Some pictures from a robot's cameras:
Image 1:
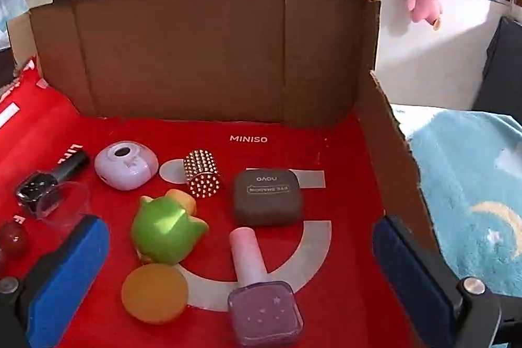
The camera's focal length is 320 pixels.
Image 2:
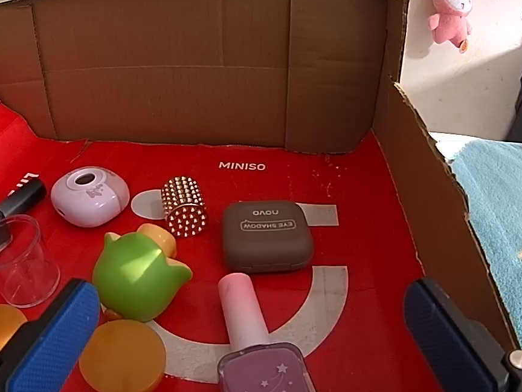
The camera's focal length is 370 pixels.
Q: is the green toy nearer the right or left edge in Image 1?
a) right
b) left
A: b
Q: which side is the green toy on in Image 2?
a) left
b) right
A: a
